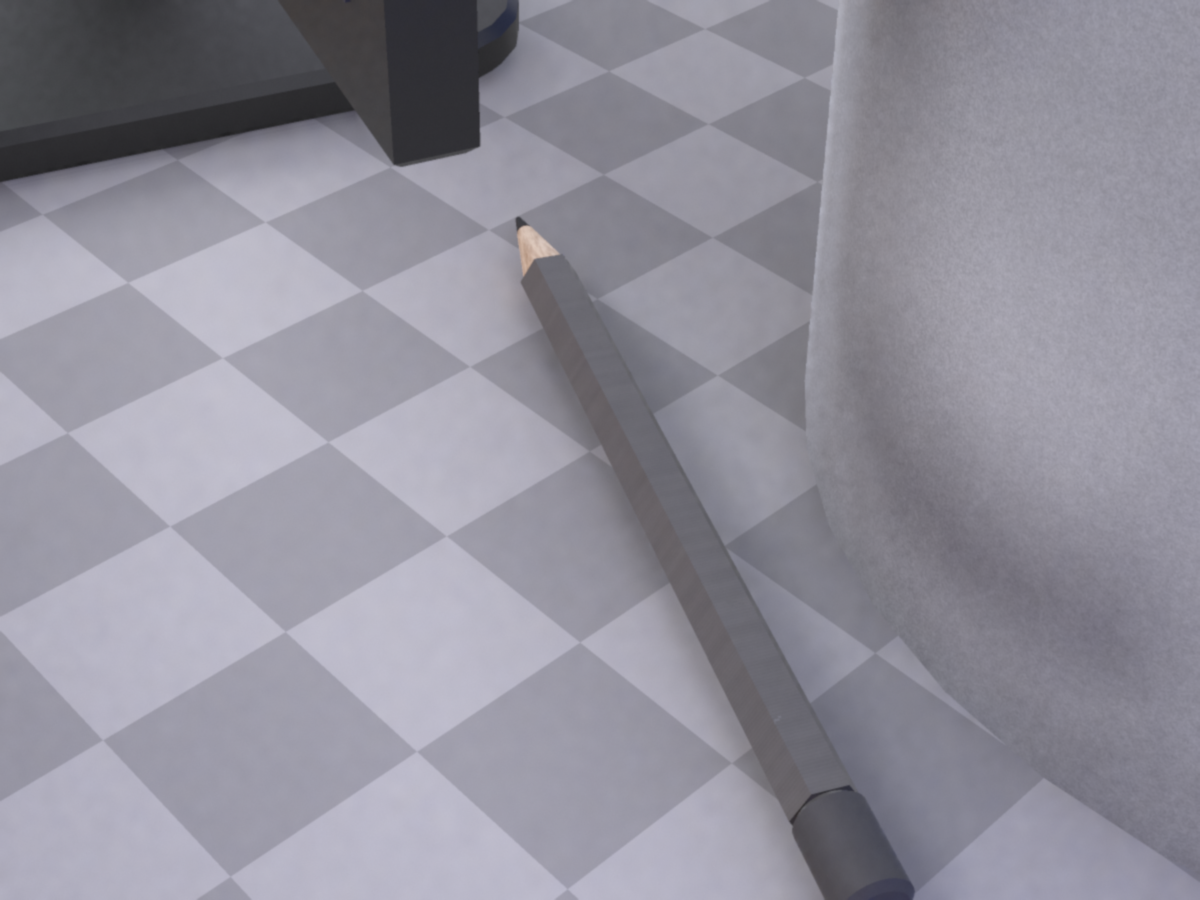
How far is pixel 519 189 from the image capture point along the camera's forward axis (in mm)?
320

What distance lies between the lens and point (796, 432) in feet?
0.88

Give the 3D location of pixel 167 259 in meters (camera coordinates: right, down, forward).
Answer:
(-0.074, -0.032, 0.301)

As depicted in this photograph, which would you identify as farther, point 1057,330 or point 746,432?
point 746,432

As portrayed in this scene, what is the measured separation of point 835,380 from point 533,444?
0.161 ft

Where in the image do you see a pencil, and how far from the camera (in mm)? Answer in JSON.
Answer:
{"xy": [714, 596], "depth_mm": 229}

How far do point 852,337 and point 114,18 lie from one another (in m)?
0.18

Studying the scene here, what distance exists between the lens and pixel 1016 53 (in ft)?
0.58

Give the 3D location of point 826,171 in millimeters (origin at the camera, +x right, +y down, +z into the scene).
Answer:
(32, -39, 248)

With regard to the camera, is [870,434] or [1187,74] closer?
[1187,74]

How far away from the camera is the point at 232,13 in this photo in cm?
34.8

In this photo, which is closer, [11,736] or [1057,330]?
[1057,330]

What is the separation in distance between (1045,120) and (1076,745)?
7.8 cm

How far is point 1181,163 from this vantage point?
0.16 meters

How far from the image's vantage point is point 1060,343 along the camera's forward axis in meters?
0.19

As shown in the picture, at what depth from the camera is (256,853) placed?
0.21 metres

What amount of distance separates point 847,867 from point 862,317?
0.07 metres

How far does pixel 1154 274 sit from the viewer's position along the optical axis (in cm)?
17.1
